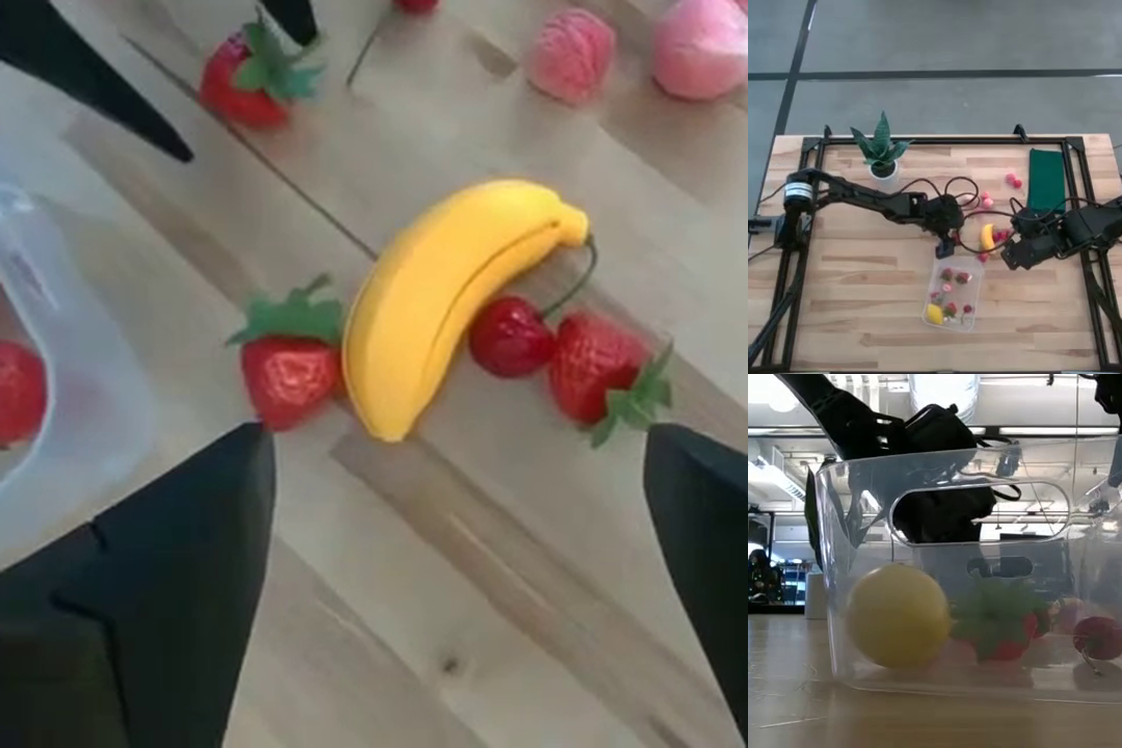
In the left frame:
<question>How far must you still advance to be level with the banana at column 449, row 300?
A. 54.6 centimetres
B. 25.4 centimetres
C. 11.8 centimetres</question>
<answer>C</answer>
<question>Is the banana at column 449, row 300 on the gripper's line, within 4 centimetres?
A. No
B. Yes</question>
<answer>B</answer>
